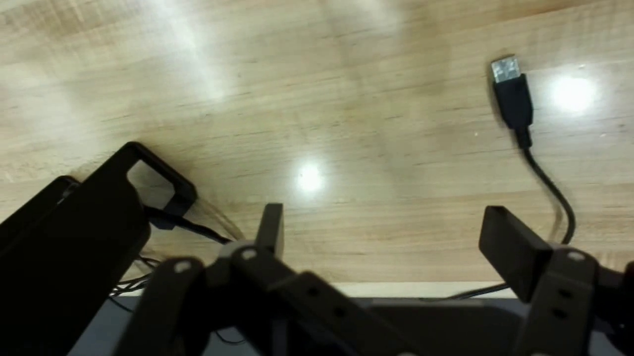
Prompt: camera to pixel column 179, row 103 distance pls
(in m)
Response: 0.268 metres

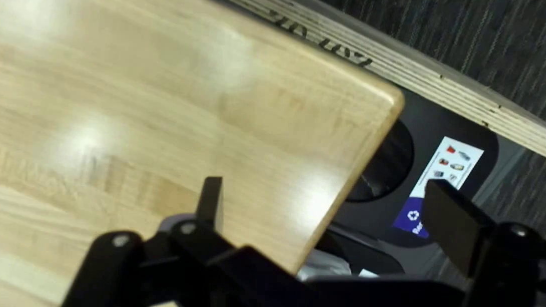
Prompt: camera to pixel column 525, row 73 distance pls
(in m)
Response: 1.147 metres

